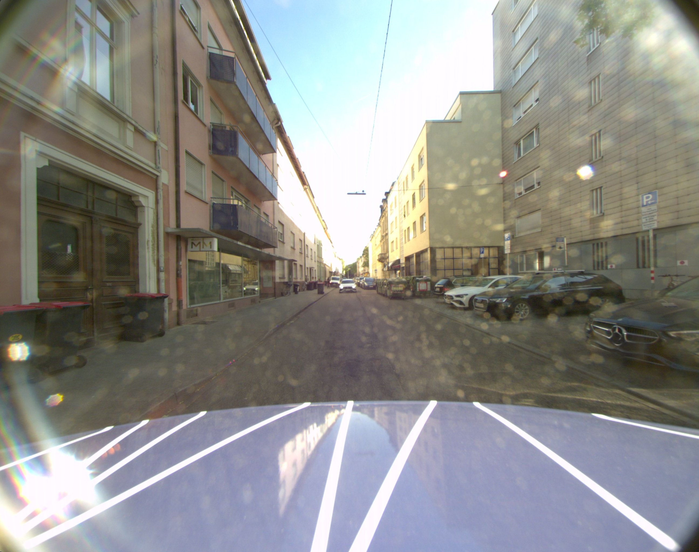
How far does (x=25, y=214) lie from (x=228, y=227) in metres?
5.20

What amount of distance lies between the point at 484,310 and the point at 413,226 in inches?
681

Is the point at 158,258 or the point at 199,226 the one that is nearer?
the point at 158,258

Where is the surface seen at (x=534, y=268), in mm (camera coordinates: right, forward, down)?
(12414, 16602, -665)

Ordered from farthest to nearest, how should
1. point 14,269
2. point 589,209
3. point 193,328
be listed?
point 589,209 → point 193,328 → point 14,269

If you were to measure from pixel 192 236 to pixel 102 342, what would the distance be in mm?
3035

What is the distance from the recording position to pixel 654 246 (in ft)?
32.9

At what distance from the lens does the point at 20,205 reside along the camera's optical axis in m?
3.79

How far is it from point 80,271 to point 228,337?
320cm

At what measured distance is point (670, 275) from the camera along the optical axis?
952 cm

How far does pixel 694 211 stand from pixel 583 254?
4.41 m

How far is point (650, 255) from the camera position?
33.5 feet

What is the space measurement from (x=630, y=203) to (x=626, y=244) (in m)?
1.78

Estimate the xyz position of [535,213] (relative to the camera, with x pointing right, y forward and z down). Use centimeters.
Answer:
(1234, 1635, -431)

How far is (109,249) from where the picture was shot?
544 centimetres

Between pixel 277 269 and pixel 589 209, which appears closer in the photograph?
pixel 589 209

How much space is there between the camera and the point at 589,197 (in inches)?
493

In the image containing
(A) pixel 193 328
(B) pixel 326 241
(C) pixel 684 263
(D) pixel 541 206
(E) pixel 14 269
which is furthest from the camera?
(B) pixel 326 241

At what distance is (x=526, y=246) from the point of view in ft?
56.0

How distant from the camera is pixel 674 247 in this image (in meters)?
9.38

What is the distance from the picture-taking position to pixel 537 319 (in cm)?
836

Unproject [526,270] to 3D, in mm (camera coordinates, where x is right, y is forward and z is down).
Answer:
(12423, 17373, -612)

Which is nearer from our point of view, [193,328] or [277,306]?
[193,328]
